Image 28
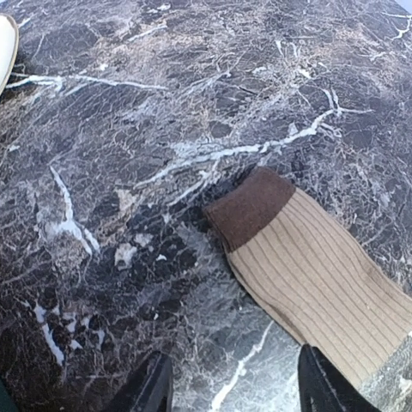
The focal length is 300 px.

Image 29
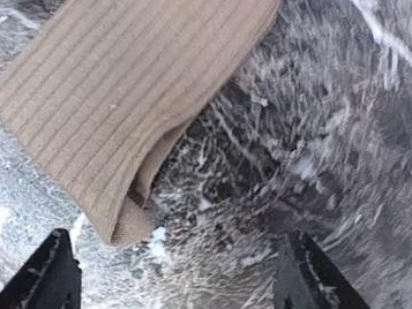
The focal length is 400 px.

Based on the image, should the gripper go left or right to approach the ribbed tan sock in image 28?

right

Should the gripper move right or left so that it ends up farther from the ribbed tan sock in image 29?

right

